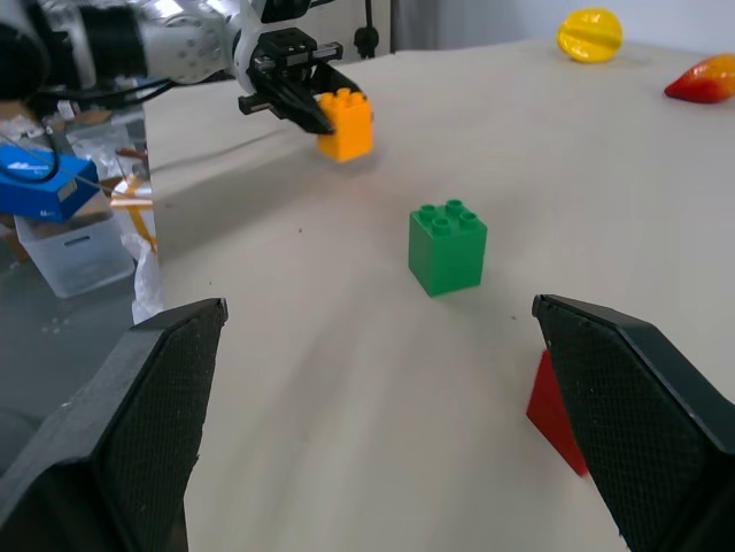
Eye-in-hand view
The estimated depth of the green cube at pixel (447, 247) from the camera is 0.230 meters.
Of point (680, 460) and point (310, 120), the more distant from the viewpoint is point (310, 120).
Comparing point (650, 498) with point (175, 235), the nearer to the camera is point (650, 498).
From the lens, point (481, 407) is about 0.183 meters away.
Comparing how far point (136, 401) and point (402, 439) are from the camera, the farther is point (402, 439).
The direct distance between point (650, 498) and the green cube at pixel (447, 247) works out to 0.171 meters.
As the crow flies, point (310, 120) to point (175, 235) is 0.134 meters.
